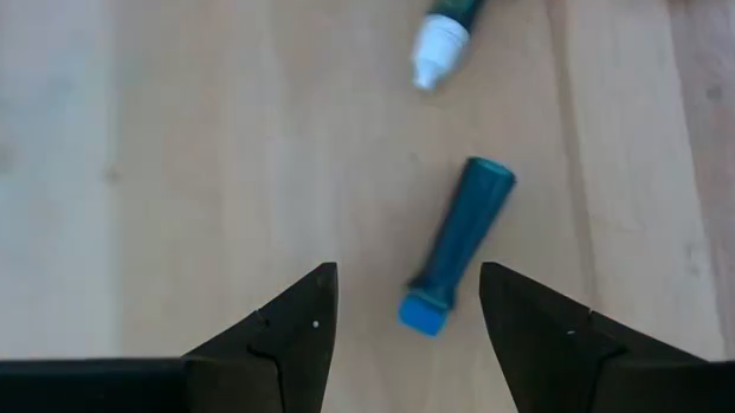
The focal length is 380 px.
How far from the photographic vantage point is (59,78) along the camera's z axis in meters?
0.171

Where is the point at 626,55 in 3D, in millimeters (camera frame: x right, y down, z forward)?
(108, -63, 157)

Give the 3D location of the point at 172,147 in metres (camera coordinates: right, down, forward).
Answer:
(-0.084, -0.025, 0.165)

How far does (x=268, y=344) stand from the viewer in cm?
6.2

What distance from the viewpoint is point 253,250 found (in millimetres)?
158

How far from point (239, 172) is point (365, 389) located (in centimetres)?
10.2

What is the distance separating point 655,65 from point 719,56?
0.026m

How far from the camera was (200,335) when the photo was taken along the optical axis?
15.6 cm

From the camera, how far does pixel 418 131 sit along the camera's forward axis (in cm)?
15.9

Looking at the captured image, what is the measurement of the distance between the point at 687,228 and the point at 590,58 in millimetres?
79

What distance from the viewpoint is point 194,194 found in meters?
0.162

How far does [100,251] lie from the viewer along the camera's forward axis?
0.532 ft

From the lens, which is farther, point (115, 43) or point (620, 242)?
point (115, 43)

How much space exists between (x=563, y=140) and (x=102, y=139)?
19.6cm

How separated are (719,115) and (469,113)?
3.96 inches

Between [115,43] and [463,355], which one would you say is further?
[115,43]

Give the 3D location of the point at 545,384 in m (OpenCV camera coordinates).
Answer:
(0.035, 0.035, 0.073)

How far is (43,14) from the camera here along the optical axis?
0.572 feet

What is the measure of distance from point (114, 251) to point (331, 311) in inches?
4.74

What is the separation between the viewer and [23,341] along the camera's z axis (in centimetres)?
16.0
